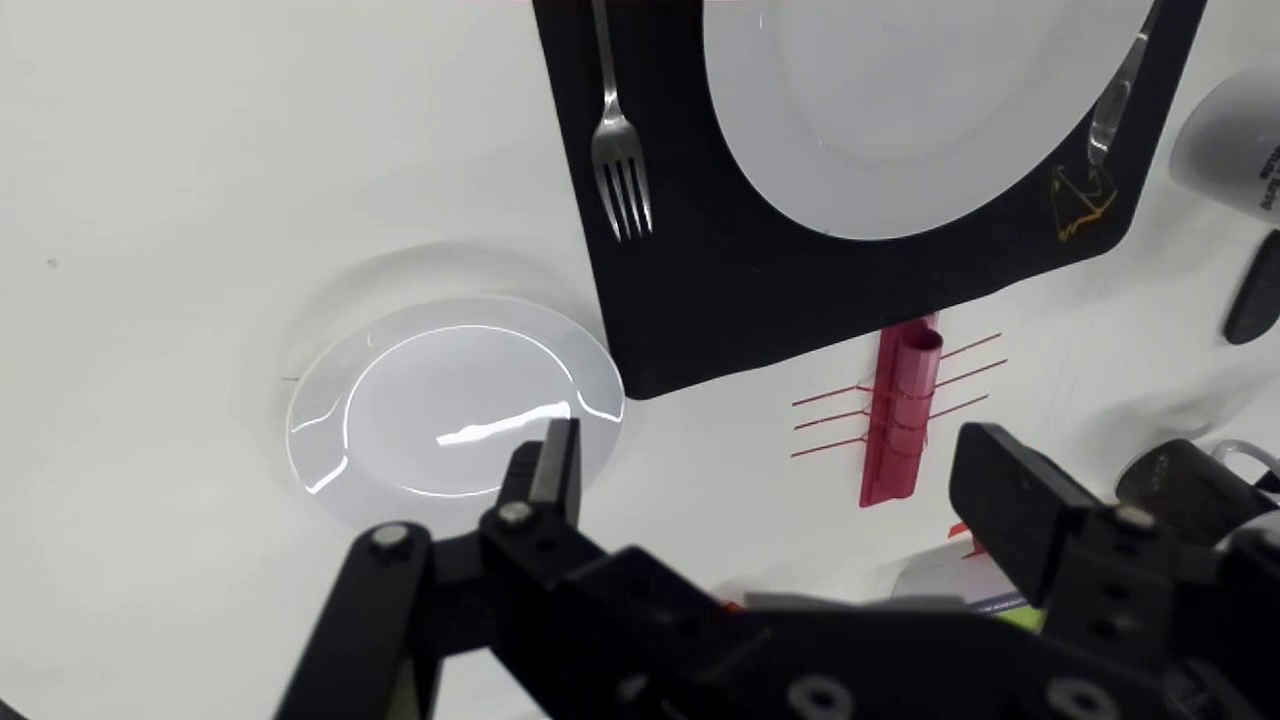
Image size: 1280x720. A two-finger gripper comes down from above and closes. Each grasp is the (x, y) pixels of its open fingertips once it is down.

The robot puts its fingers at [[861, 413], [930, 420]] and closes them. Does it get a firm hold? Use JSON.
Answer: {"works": true}

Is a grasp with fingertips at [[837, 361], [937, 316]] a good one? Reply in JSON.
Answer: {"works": false, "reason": "slips"}

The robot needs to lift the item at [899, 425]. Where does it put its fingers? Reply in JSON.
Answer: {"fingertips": [[858, 429], [934, 406]]}

